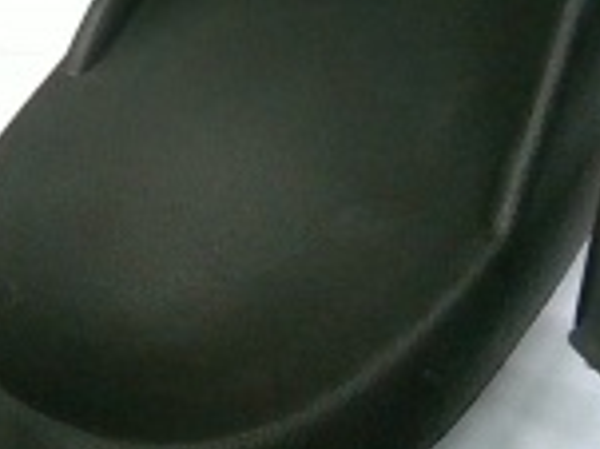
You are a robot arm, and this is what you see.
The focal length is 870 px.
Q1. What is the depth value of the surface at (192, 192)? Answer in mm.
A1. 139

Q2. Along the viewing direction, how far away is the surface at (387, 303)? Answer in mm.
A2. 125

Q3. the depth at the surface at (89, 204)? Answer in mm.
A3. 136

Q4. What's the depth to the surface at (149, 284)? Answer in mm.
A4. 127

